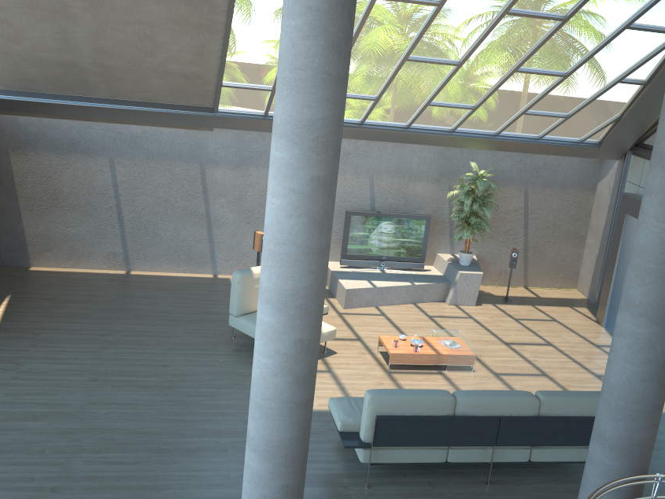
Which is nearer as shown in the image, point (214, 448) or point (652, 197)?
point (652, 197)

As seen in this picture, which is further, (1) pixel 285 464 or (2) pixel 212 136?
(2) pixel 212 136

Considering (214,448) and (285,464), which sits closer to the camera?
(285,464)

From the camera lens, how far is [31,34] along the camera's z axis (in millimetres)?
8422

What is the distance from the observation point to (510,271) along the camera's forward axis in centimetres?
1277

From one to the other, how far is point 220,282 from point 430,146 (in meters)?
4.48

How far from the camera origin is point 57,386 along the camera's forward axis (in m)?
7.93

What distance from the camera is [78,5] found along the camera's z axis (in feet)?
25.6

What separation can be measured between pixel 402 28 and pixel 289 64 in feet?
16.9

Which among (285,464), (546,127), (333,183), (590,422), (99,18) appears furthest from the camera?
(546,127)

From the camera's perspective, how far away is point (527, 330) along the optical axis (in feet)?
37.6

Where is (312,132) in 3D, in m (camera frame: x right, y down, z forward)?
(-0.10, -0.60, 3.59)

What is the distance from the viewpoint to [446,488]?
6.86 metres

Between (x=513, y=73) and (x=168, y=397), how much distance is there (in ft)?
19.9

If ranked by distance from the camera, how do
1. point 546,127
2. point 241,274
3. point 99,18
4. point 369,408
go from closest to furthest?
1. point 369,408
2. point 99,18
3. point 241,274
4. point 546,127

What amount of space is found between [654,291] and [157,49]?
22.2 feet

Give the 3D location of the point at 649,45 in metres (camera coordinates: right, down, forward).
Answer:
(3.93, -2.54, 8.72)

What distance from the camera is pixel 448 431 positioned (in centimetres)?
674

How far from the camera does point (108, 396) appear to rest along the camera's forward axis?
785 centimetres

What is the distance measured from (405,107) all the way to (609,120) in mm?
3266

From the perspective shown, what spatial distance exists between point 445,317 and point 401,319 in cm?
83

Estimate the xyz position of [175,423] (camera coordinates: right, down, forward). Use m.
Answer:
(-1.68, 1.85, 7.46)

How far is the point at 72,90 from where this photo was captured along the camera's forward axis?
994 cm
